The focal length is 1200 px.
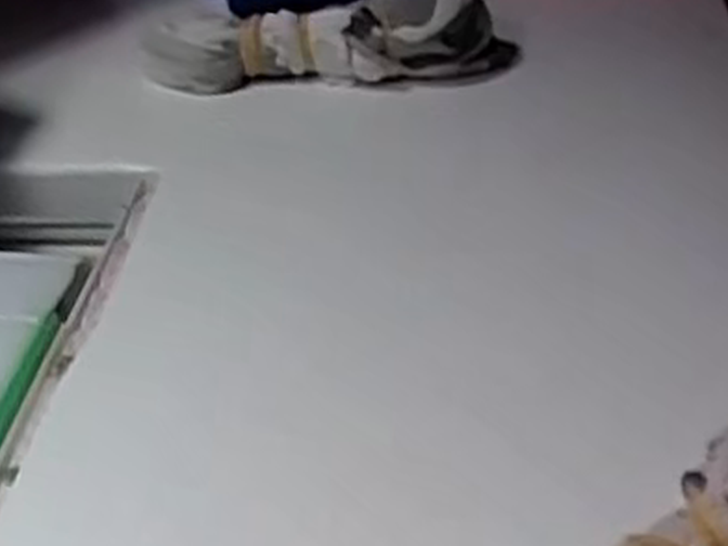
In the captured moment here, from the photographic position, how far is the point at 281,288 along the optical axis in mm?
632

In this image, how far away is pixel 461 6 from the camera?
522 millimetres

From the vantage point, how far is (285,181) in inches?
22.96

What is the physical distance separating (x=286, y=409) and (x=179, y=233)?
13.0 cm

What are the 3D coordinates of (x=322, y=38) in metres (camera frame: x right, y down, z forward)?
(-0.019, -0.105, 0.532)

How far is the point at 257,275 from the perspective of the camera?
62.6cm

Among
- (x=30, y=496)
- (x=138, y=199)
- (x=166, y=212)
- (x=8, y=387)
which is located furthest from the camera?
(x=30, y=496)

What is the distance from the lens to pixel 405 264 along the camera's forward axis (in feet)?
2.068

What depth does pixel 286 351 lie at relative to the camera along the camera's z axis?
65.6 cm

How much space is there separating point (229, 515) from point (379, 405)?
108mm

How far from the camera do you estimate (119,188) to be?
0.497 m

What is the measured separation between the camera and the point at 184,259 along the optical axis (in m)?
0.617

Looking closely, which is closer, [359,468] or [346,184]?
[346,184]

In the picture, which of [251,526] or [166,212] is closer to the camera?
[166,212]

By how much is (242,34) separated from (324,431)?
0.822ft

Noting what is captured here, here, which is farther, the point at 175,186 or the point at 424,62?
the point at 175,186

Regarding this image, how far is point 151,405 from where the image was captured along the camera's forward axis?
26.12 inches

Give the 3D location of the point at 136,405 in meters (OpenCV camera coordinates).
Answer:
(-0.125, 0.072, 0.663)

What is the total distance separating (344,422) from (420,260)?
113 mm

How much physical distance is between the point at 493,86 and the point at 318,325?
0.175 m

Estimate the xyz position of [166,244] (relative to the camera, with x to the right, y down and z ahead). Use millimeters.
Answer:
(-100, -15, 609)

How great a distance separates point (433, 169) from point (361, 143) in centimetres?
4.1

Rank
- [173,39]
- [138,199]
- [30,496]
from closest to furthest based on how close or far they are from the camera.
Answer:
[138,199] → [173,39] → [30,496]
